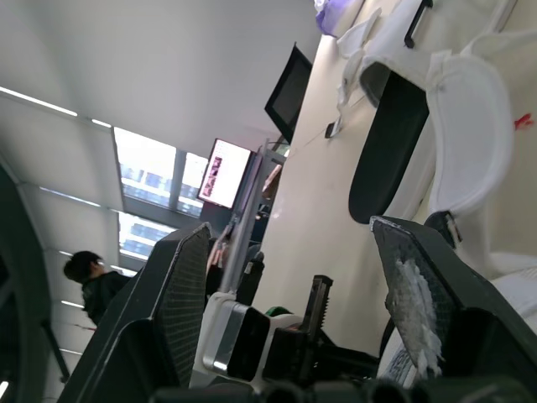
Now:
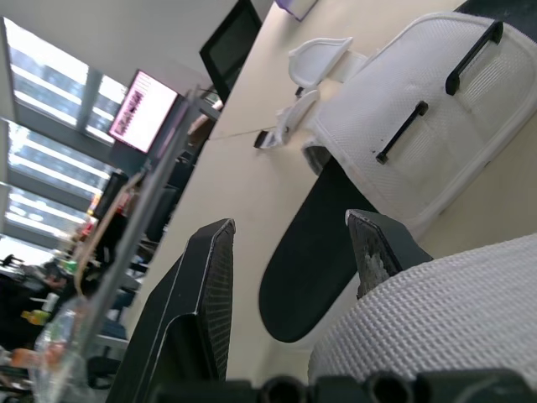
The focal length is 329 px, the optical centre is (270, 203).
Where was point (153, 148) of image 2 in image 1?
[237, 202]
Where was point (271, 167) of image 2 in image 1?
[340, 140]
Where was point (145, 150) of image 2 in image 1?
[230, 206]
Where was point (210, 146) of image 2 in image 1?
[288, 163]
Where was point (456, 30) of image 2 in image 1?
out of view
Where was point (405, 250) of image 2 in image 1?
on the gripper
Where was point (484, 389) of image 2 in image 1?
on the gripper
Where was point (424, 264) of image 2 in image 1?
on the gripper
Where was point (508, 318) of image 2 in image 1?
out of view
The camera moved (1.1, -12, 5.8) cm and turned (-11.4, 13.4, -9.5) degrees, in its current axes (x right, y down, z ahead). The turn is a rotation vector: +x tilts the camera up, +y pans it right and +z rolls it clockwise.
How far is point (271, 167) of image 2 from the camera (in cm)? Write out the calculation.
Same point in image 1: (340, 140)
Lens distortion: small
Without the rotation = (340, 140) rotated by (11.4, -13.4, 9.5) degrees = (279, 78)
Shift in y = 78 − 167 = -89 px
Pixels from centre = 78 − 203 = -125 px
Depth = (focal length × move down − pixels from centre × move ahead) / shift = (329 × (-12) − (-125) × 5.8) / (-89) = (-3948 − (-725)) / (-89) = -3223 / (-89) = 36.2 cm
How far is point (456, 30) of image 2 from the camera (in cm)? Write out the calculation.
Same point in image 1: out of view, so can't triangulate
Depth ≈ 17.3 cm
